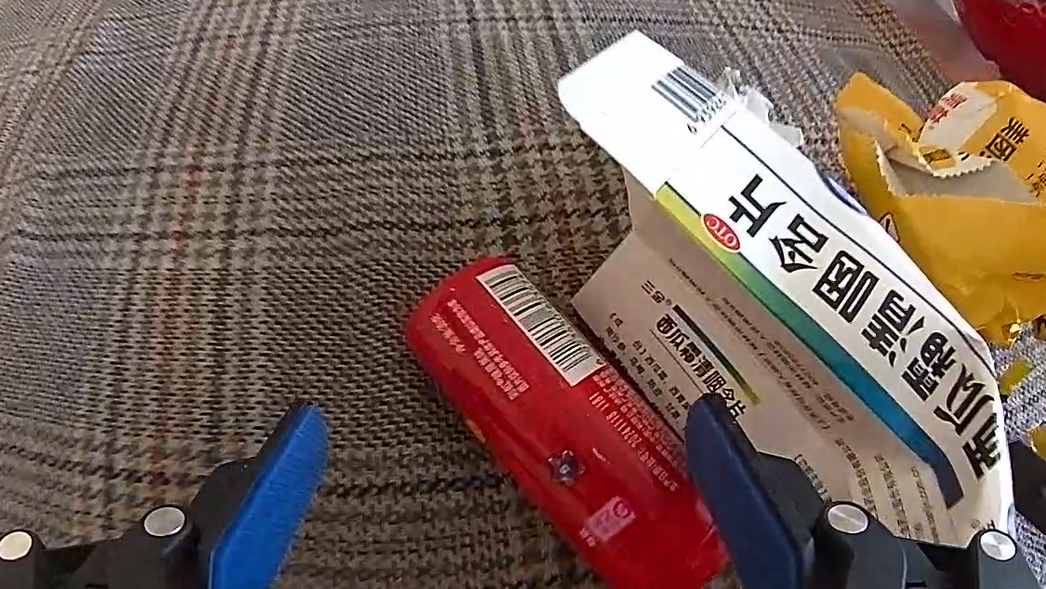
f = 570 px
Question: If the gripper is at the image centre, which way, left or right, must it move in the image to get away from the white medicine box at (797,298)?
Answer: Left

Question: After spinning the image a full circle, would the plaid cloth at (287,141) lie left or right of centre?
Answer: Left

